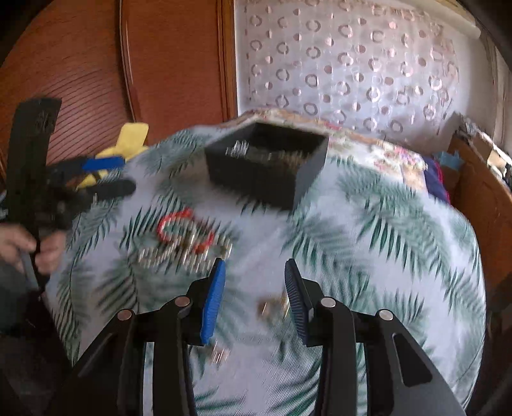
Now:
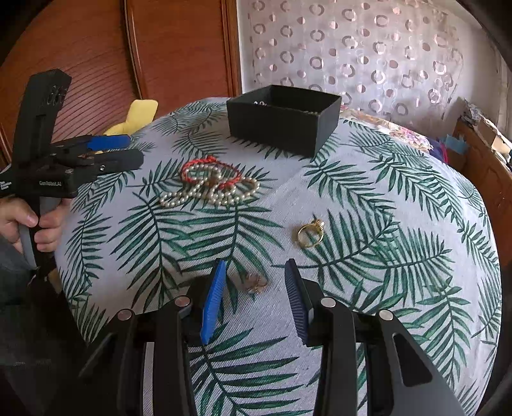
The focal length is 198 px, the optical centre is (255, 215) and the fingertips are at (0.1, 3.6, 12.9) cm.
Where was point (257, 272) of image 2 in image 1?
[223, 343]
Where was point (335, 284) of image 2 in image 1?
[295, 357]
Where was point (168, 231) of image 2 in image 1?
[144, 293]
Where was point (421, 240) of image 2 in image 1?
[398, 302]
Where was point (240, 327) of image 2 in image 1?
[206, 387]
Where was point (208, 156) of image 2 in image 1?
[185, 209]
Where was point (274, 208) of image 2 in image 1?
[244, 276]
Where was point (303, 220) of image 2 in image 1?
[271, 290]
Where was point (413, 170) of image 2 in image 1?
[401, 218]
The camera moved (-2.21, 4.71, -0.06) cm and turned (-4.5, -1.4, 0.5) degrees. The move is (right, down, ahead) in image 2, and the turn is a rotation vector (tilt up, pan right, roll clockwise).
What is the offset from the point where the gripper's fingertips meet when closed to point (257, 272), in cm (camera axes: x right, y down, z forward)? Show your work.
Match in image 1: (223, 343)
Lens distortion: too large to triangulate
Depth ≈ 13.5 cm
Right of the camera = (x − centre x) × depth / focal length = (257 − 255) × 13.5 / 198 = 0.1 cm
Down from the camera = (y − centre y) × depth / focal length = (272 − 215) × 13.5 / 198 = 3.9 cm
Offset = (right, down, depth) − fingertips = (0.1, 3.9, 13.5) − (0.1, 3.6, 12.9) = (0.0, 0.3, 0.6) cm
Between the fingers? yes
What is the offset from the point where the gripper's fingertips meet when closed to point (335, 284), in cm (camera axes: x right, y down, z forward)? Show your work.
Match in image 1: (295, 357)
Lens distortion: too large to triangulate
Depth ≈ 12.4 cm
Right of the camera ≈ 5.6 cm
Down from the camera ≈ 4.8 cm
Offset = (right, down, depth) − fingertips = (5.6, 4.8, 12.4) − (0.1, 3.6, 12.9) = (5.5, 1.2, -0.5) cm
Between the fingers? no
